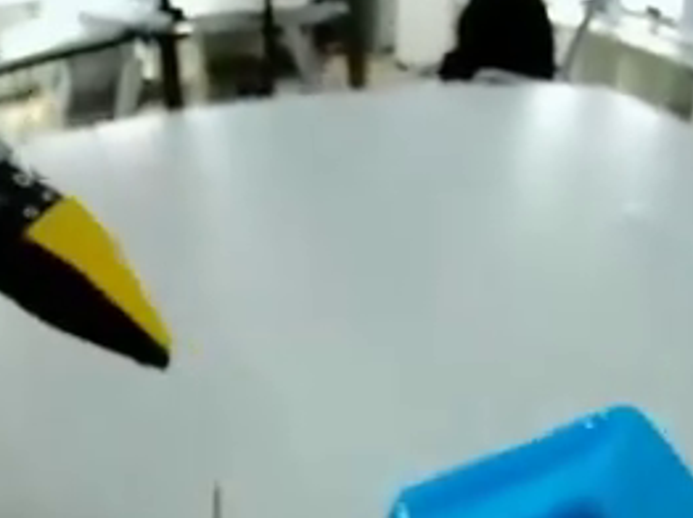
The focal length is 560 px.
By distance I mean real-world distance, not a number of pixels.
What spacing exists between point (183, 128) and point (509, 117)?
0.451 m

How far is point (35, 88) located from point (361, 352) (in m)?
4.096

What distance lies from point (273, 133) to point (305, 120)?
6.7 centimetres

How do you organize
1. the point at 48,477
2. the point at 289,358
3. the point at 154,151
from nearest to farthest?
the point at 48,477 → the point at 289,358 → the point at 154,151

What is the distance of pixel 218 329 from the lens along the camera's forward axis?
320 mm

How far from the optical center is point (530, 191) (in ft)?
1.758

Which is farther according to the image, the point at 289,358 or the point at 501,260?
the point at 501,260

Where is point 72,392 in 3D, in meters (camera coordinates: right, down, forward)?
(-0.141, 0.070, 0.261)

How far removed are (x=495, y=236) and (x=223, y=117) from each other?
0.389 metres

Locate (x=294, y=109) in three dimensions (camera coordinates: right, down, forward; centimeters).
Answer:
(-6.2, -19.6, 71.9)

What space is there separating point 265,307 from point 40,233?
22.6 centimetres

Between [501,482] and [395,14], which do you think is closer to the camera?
[501,482]

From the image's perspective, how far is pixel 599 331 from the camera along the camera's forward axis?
0.350m

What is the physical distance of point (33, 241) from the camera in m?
0.118

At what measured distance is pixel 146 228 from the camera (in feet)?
1.380

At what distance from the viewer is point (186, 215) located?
441 millimetres

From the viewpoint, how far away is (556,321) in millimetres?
356

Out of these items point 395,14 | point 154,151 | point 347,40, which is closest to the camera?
point 154,151

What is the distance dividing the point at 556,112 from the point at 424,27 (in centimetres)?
349.7

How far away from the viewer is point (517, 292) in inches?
14.96

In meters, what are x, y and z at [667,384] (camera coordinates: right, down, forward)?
(0.210, 0.071, 0.310)

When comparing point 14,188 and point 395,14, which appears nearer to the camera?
point 14,188

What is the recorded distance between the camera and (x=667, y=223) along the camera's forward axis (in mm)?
517
